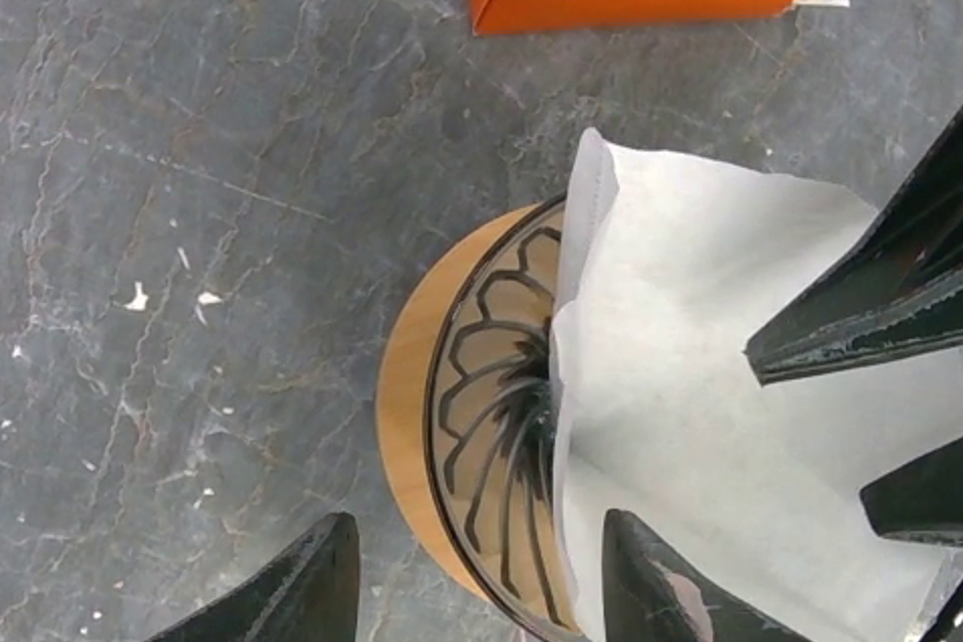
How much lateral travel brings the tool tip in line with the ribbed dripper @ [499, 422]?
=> Right by 0.5 cm
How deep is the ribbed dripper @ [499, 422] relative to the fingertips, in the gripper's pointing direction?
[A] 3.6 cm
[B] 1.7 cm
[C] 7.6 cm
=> A
